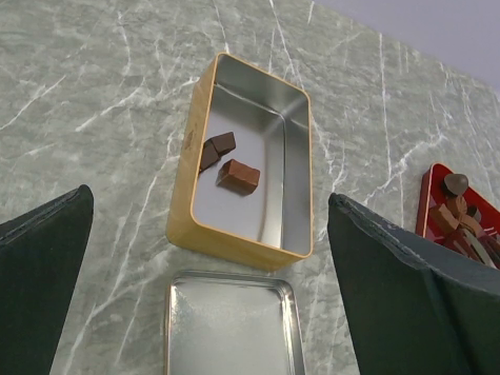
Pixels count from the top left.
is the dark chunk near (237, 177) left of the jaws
nope

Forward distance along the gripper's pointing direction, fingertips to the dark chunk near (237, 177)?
The dark chunk near (237, 177): 147 millimeters.

